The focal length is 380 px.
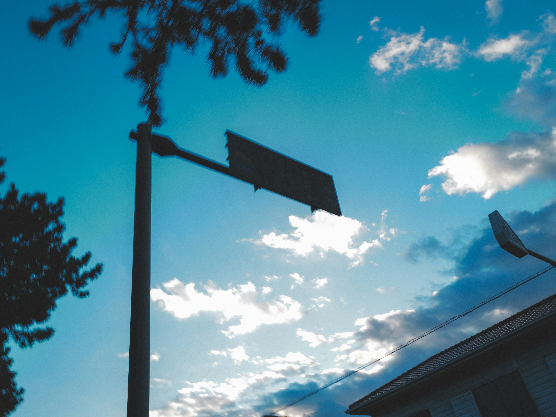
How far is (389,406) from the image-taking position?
60.4 ft

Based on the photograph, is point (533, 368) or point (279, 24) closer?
point (279, 24)

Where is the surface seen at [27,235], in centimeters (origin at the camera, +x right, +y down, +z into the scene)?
(-860, 91, 1297)

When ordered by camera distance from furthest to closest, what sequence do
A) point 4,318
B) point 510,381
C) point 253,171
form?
point 510,381 > point 4,318 > point 253,171

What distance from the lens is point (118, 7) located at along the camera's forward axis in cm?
458

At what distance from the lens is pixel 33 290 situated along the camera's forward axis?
12642 millimetres

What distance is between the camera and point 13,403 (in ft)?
42.1

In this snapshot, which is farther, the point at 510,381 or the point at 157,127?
the point at 510,381

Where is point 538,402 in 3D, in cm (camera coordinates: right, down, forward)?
(947, 706, 1363)

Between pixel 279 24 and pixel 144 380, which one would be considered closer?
pixel 144 380

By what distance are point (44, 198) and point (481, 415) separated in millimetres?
18766

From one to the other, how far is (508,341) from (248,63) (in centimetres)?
1513

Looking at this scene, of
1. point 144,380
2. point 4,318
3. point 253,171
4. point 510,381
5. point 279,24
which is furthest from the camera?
point 510,381

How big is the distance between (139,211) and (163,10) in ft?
10.2

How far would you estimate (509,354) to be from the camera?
48.8 ft

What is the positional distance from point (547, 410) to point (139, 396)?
1628 centimetres

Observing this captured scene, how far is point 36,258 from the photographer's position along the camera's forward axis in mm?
12970

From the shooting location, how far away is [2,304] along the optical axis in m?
12.1

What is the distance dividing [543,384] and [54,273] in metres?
18.0

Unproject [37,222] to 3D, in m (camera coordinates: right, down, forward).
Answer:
(-8.41, 0.50, 13.20)

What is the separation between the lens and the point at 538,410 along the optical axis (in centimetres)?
1355

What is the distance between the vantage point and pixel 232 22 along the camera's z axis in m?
4.81

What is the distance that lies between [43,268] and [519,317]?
1953 cm
